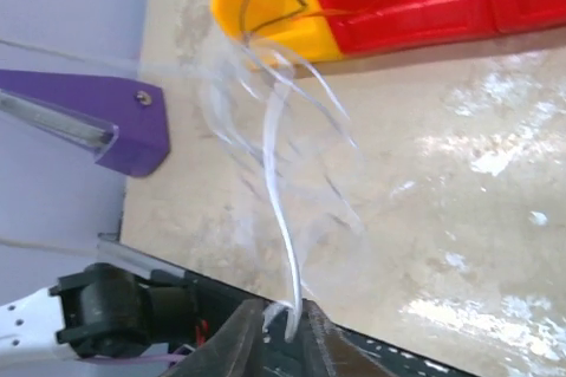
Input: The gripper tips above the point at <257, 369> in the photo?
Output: yes
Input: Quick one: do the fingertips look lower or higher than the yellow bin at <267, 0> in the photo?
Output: lower
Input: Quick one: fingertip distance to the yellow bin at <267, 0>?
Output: approximately 15.1 inches
